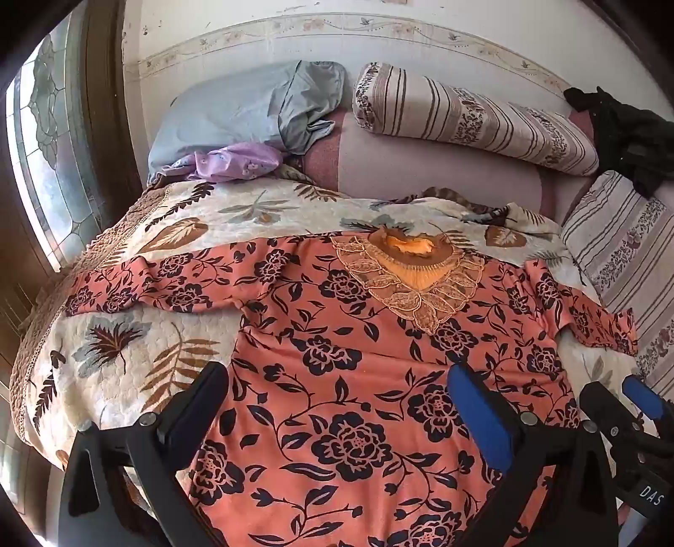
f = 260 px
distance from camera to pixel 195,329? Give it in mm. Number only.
307
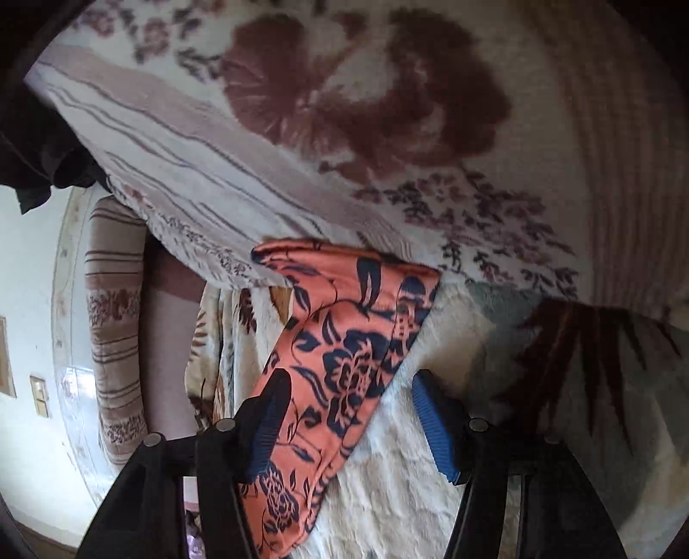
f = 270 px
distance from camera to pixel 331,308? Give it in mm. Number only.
138
